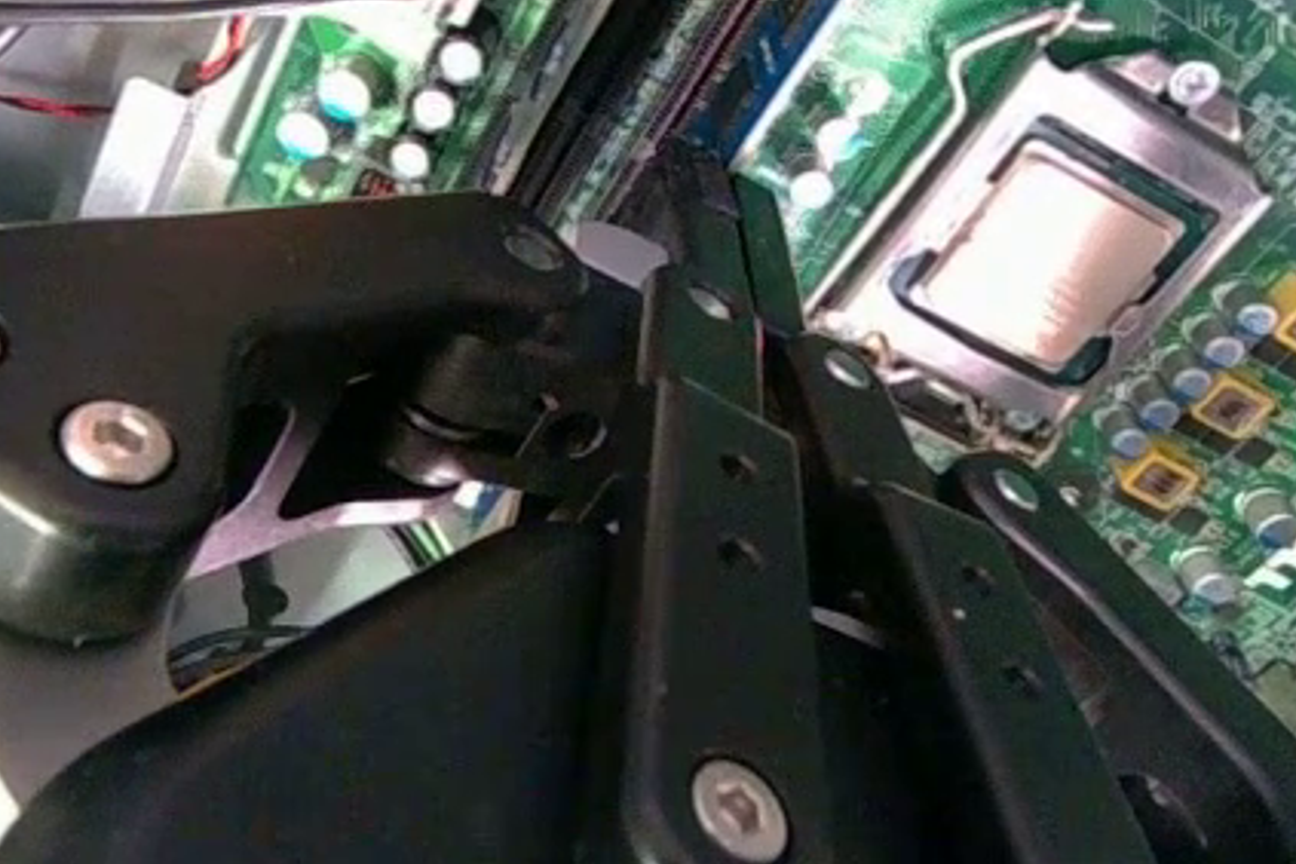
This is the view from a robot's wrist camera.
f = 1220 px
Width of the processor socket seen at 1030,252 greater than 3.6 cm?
yes
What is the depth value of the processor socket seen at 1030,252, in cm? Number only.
18.9
